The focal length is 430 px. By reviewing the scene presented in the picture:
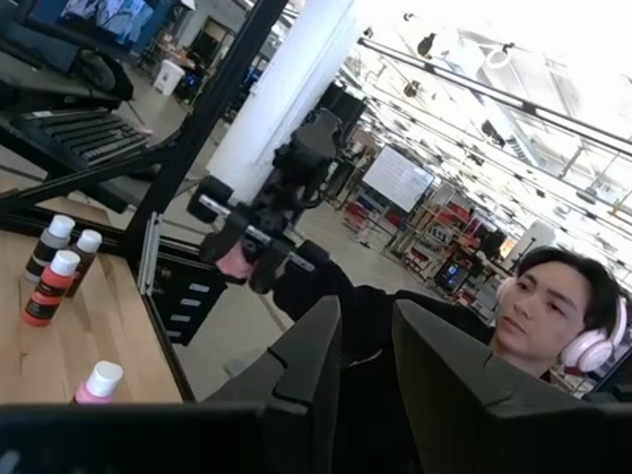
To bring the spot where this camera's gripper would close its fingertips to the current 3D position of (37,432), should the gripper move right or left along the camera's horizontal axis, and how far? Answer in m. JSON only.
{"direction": "left", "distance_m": 0.037}

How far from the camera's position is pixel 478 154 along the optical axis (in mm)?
4163

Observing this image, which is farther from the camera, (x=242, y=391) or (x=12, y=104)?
(x=12, y=104)

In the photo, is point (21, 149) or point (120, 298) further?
point (21, 149)

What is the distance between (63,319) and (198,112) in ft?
1.091

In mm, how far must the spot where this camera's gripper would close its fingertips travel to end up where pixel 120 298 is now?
535

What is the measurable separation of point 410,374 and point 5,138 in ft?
3.229

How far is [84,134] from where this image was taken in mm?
950

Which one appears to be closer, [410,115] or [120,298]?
[120,298]

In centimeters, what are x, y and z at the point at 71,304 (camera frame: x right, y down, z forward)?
(-28.4, 7.9, 50.1)

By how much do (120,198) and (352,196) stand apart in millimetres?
3486

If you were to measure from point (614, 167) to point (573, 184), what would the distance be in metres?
0.341

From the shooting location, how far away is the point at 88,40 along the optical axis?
0.891 m

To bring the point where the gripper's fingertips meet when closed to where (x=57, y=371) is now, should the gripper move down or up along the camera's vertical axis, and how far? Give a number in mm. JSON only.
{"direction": "down", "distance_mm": 113}

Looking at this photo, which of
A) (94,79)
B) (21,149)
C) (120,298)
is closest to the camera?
(120,298)

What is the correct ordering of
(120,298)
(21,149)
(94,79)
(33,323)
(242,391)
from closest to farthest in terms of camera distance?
(242,391)
(33,323)
(120,298)
(21,149)
(94,79)

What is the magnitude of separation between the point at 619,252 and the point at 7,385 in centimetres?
465.2

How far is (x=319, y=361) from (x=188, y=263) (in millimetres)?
690

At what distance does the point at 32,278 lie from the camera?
1.608 feet

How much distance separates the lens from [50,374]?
1.367 feet

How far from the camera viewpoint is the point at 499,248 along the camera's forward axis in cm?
397.8

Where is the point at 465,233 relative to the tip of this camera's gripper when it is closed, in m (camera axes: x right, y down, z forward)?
(1.414, -0.051, 3.913)

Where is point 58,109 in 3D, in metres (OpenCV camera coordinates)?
(-0.601, -0.297, 1.009)

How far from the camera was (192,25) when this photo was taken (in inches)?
131.99

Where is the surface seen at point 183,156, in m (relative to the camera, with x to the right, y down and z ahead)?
(-0.201, -0.123, 0.657)

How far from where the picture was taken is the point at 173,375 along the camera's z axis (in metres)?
0.518

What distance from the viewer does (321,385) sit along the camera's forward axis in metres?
0.067
